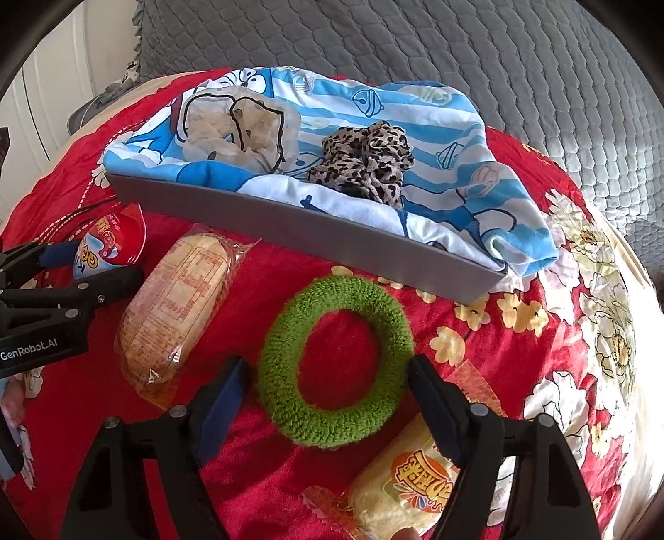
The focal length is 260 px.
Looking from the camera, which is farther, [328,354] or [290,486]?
[328,354]

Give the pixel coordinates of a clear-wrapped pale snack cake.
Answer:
[174,302]

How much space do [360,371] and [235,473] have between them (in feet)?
0.258

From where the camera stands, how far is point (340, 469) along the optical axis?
0.093 m

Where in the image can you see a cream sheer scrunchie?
[241,124]

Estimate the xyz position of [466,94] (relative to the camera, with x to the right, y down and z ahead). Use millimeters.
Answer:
(267, -385, 334)

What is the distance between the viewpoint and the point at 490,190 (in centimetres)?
12.8

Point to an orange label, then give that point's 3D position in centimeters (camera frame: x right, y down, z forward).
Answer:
(414, 490), at (3.3, 7.8, 7.3)

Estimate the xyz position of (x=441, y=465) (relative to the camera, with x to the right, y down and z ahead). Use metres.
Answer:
(0.046, 0.071, 0.079)

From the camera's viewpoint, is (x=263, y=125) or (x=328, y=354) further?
(x=263, y=125)

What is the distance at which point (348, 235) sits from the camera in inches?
5.00

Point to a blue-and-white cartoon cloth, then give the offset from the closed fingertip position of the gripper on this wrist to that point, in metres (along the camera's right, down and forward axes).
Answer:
[414, 124], offset (0.090, -0.215, 0.092)

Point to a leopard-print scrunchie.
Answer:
(365, 163)

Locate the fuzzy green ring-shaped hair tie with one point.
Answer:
(336, 361)

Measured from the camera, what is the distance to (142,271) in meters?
0.134

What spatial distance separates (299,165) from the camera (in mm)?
187

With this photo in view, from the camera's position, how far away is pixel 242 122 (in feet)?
0.527

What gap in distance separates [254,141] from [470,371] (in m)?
0.204

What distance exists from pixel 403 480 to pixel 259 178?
15.5 cm

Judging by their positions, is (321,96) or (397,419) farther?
(321,96)

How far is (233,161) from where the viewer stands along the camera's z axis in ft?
0.502

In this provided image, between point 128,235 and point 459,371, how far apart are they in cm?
20.8

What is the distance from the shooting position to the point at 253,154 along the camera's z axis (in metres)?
0.158
